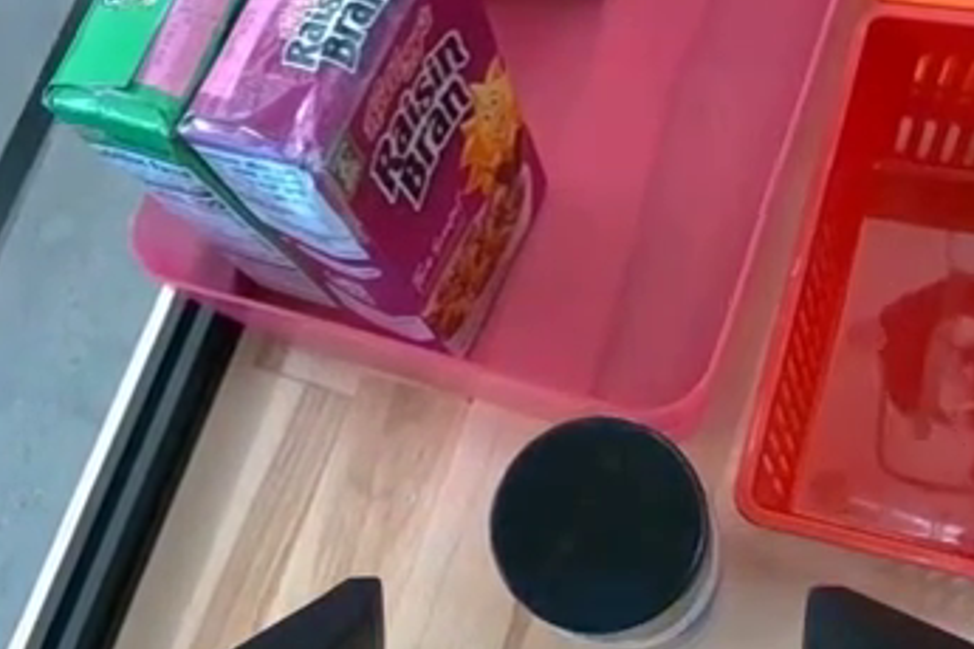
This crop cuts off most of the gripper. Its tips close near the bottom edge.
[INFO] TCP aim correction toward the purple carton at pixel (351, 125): 48 mm to the left, then 56 mm up
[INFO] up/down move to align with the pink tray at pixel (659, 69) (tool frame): 76 mm up
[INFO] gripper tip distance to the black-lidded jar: 74 mm
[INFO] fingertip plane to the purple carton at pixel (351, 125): 127 mm
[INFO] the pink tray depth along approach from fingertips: 262 mm
